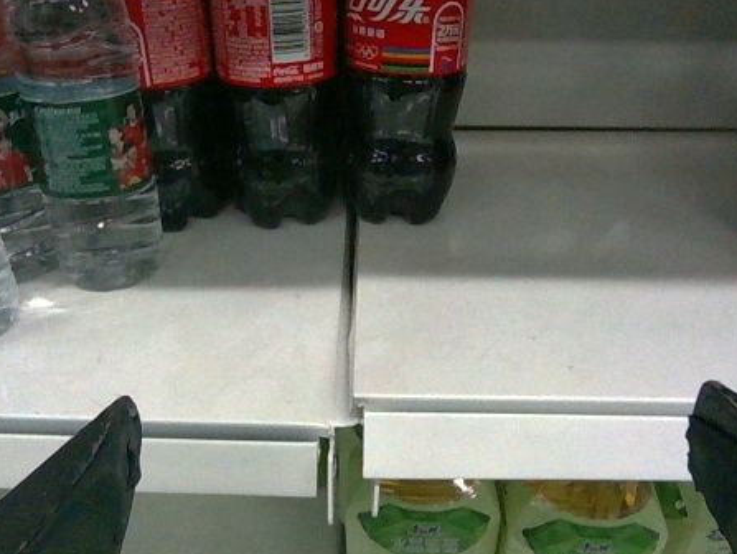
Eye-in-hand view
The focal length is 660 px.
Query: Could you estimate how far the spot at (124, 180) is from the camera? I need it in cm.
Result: 35.8 cm
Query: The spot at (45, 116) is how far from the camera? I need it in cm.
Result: 32.7 cm
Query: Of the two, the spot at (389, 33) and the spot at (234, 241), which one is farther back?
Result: The spot at (234, 241)
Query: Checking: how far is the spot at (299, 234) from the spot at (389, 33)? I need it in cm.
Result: 14.6 cm
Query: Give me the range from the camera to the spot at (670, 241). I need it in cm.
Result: 43.7 cm
